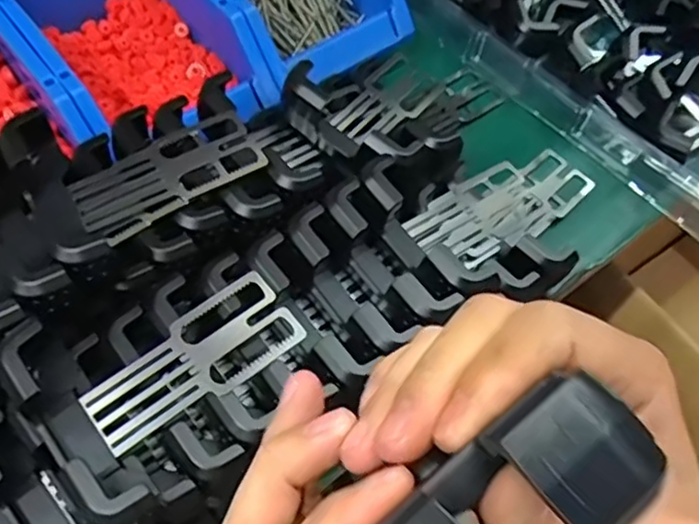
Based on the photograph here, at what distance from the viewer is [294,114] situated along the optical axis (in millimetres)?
398

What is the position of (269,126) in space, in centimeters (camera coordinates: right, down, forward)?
(-5.2, -8.9, 42.8)

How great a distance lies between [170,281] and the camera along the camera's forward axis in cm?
32.6

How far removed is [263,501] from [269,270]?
0.539 feet

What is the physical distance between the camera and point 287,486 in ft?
0.567

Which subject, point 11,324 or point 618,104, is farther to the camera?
point 618,104

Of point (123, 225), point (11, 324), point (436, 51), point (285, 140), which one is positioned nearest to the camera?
point (11, 324)

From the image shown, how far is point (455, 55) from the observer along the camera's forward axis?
1.714 feet

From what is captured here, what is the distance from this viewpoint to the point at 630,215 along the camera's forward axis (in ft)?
1.498

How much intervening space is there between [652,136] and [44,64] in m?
0.400

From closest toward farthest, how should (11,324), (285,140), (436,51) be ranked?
(11,324) < (285,140) < (436,51)

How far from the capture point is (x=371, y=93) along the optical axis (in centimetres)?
44.3

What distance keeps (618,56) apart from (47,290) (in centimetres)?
40.4

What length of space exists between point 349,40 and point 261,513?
1.300 feet

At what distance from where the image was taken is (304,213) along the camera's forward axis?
0.342 m

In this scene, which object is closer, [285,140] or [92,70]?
[285,140]

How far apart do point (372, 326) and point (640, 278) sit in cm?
74.5

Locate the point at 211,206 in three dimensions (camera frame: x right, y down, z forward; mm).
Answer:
(-72, -29, 342)

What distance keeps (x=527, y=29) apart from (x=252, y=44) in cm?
20.5

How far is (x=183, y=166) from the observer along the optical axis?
345mm

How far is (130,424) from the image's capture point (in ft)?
0.936

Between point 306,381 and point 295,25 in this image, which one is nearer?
point 306,381

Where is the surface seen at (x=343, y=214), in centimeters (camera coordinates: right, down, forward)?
(-0.3, -2.5, 34.1)
